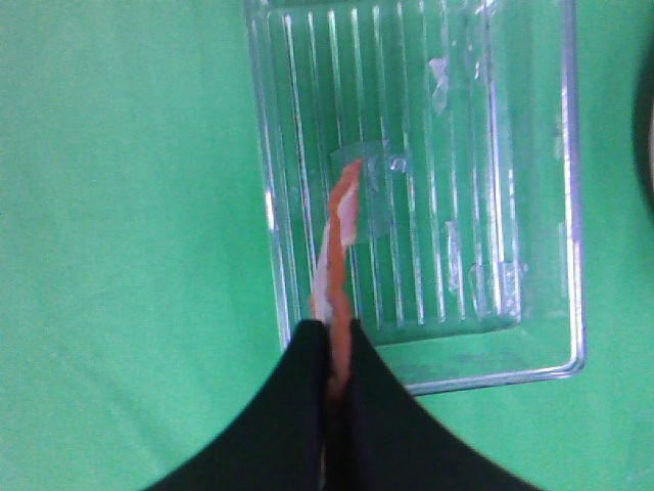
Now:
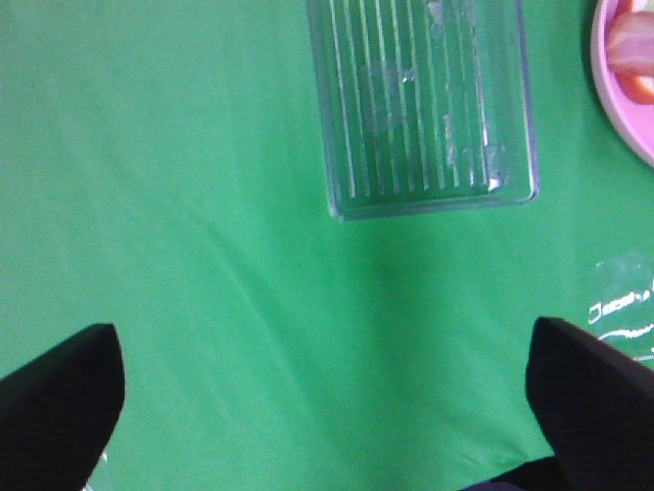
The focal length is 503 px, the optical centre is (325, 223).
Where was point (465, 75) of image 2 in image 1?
[477, 164]
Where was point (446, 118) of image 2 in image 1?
[449, 225]
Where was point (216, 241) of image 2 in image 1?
[119, 400]
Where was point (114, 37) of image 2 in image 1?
out of view
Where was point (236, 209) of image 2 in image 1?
[149, 353]
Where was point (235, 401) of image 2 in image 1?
out of view
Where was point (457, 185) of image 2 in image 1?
[461, 317]
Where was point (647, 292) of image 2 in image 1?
out of view
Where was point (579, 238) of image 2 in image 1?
[619, 382]
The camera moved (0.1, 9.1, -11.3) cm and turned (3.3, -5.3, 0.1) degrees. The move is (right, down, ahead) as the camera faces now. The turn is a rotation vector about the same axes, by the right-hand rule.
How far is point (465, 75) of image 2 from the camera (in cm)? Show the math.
In image 1: (477, 164)
Lens distortion: small
Without the rotation = (477, 164) rotated by (-3.3, 5.3, -0.1) degrees = (528, 191)
Shift in y = 191 − 75 = 116 px
Pixels from centre = 191 − 223 = -32 px
Depth = (focal length × move down − pixels from centre × move ahead) ÷ shift = (503 × 9.1 − (-32) × (-11.3)) ÷ 116 = (4577.3 − 361.6) ÷ 116 = 4215.7 ÷ 116 = 36.3 cm
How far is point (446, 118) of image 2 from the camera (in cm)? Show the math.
In image 1: (449, 225)
Lens distortion: small
Without the rotation = (449, 225) rotated by (-3.3, 5.3, -0.1) degrees = (500, 254)
Shift in y = 254 − 118 = 136 px
Pixels from centre = 254 − 223 = 31 px
Depth = (focal length × move down − pixels from centre × move ahead) ÷ shift = (503 × 9.1 − 31 × (-11.3)) ÷ 136 = (4577.3 − (-350.3)) ÷ 136 = 4927.6 ÷ 136 = 36.2 cm
